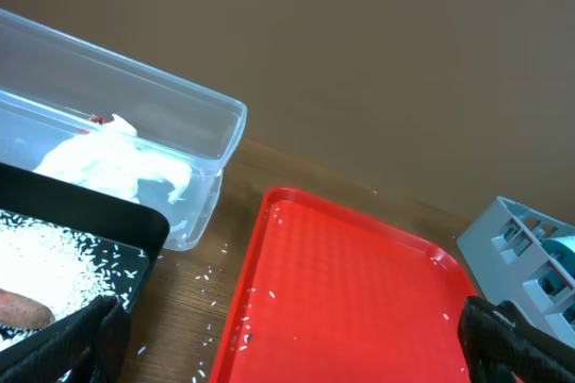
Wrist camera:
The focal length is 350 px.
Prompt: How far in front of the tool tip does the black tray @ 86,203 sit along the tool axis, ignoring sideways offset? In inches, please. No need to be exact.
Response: 7

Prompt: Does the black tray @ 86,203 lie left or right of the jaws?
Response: left

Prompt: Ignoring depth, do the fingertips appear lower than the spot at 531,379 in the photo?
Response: no

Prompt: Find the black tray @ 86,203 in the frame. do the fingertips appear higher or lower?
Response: lower

